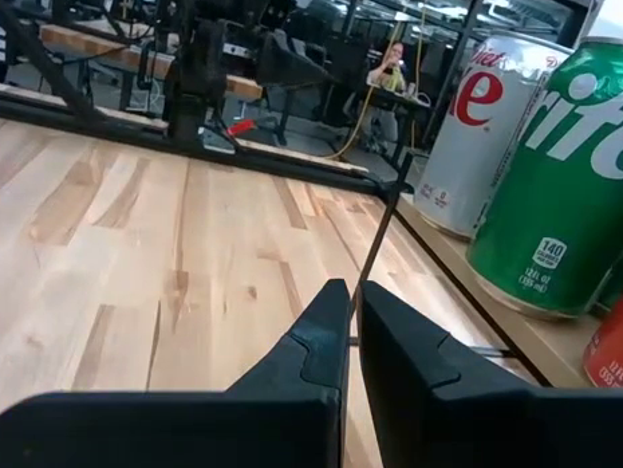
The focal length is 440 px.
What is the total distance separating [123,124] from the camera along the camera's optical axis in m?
0.69

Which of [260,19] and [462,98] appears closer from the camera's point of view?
[462,98]

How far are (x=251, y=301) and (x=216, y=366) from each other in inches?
3.29

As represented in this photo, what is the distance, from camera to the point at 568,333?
0.680ft

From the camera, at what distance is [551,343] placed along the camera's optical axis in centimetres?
19.5

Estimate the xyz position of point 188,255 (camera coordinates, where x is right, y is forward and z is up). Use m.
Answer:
(-0.115, 0.412, -0.020)

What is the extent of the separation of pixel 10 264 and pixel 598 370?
38.0 cm

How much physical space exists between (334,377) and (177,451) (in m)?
0.03

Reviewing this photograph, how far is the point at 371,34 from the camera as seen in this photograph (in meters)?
4.06

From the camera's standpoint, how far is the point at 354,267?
1.594 feet

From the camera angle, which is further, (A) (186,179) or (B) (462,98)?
(A) (186,179)

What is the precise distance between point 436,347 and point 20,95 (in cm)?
78.8

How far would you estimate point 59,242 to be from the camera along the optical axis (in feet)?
1.23

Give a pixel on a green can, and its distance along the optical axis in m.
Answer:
(578, 179), 0.186 m

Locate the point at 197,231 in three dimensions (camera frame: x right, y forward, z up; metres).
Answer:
(-0.118, 0.457, 0.003)

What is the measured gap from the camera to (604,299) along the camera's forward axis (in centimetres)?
22.2

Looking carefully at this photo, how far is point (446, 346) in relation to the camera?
70 mm

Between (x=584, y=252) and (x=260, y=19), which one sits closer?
(x=584, y=252)
